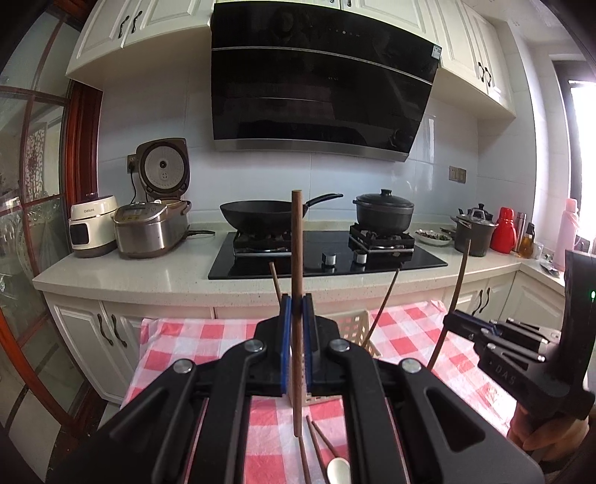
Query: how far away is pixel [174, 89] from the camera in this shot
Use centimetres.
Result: 80.6 cm
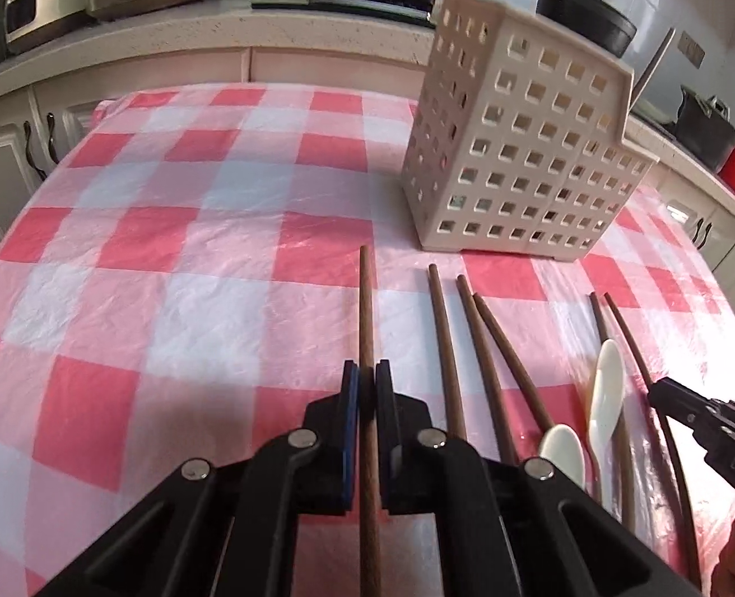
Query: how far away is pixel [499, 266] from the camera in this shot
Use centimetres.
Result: 21.5 cm
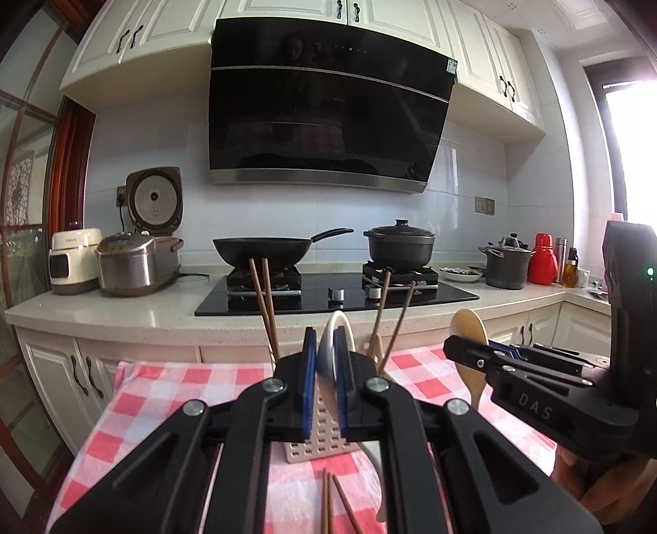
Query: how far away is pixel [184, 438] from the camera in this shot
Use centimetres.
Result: 5.1 cm
